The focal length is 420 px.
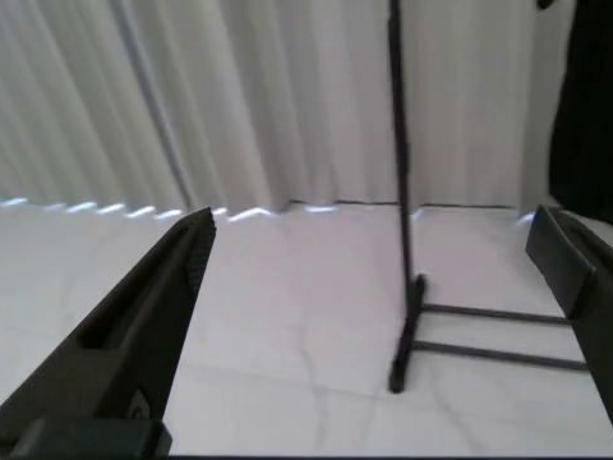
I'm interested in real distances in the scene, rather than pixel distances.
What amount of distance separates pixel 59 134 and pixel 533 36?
1.947 m

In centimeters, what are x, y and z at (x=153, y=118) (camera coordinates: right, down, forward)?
(-61.1, -45.1, 172.8)

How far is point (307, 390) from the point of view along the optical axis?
0.971 m

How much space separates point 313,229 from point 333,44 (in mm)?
672

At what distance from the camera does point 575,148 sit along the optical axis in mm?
784

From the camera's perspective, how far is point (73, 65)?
1735 mm

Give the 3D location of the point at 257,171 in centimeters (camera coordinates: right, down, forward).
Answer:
(-19.7, -23.8, 173.8)

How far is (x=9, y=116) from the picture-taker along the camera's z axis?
199.2 centimetres

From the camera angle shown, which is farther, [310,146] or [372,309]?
[310,146]

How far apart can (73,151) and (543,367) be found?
204.4cm

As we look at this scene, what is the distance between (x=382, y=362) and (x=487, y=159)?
874mm

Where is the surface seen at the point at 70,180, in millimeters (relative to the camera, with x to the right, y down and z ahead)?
(-1129, -236, 2086)

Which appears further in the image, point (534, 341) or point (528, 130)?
point (528, 130)

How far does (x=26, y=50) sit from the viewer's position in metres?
1.766

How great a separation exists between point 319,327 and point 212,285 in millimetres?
444

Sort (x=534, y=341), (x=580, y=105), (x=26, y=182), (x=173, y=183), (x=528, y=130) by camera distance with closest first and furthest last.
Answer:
(x=580, y=105)
(x=534, y=341)
(x=528, y=130)
(x=173, y=183)
(x=26, y=182)

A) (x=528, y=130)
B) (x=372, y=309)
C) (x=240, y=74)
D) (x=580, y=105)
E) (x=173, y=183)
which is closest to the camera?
(x=580, y=105)

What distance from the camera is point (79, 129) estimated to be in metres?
1.897

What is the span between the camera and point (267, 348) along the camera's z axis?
111.0 cm

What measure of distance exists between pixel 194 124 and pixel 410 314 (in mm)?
1187

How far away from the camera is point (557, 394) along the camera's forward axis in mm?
834

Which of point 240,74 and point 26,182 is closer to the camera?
point 240,74

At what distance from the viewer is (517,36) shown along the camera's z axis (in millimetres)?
1209
